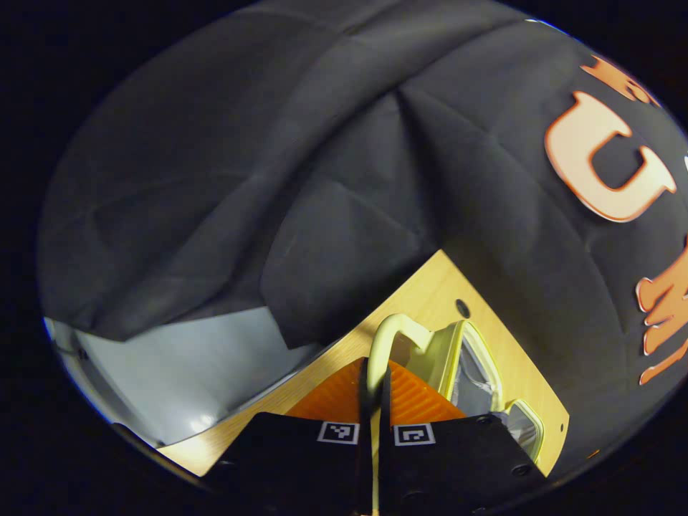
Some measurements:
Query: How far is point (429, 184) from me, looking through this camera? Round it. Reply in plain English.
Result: The camera depth at point (429, 184) is 54 cm.
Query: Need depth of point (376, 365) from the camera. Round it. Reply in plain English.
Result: From where the picture was taken, point (376, 365) is about 12 cm away.
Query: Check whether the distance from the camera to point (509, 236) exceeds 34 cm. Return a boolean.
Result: true
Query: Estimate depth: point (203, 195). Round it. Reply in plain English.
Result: The depth of point (203, 195) is 53 cm.
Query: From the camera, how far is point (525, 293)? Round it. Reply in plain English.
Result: By my estimate, point (525, 293) is 47 cm from the camera.
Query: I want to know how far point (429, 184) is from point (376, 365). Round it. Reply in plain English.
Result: Point (376, 365) lies at a distance from point (429, 184) of about 55 cm.
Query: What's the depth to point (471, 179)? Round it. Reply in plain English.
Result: The depth of point (471, 179) is 46 cm.
